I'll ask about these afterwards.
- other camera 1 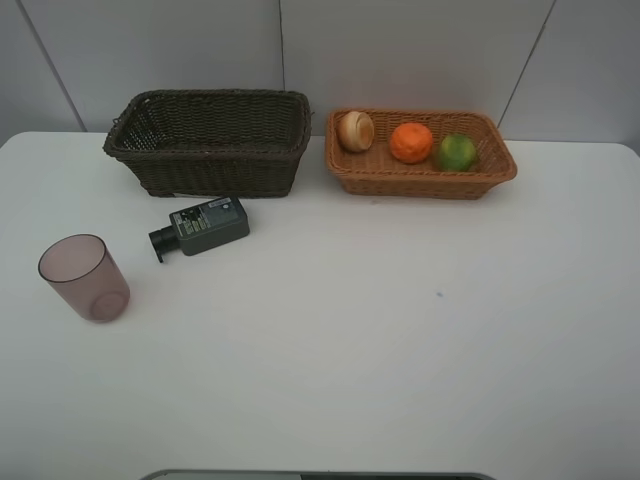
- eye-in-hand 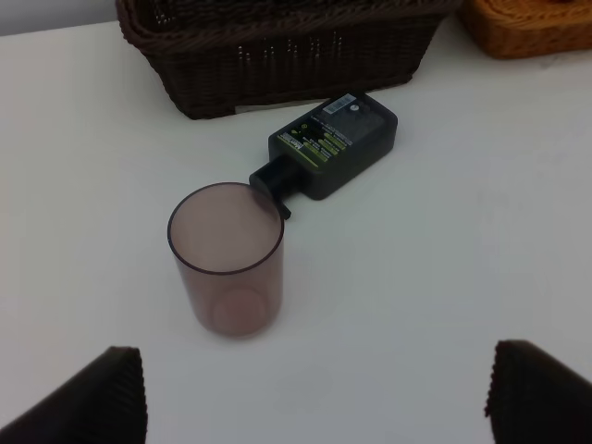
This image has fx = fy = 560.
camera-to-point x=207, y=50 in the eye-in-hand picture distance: 45.8 centimetres
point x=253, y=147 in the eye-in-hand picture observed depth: 51.4 centimetres
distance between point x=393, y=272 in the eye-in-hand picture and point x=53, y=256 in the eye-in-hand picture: 26.2 centimetres
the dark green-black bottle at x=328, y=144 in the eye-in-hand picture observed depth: 45.7 centimetres
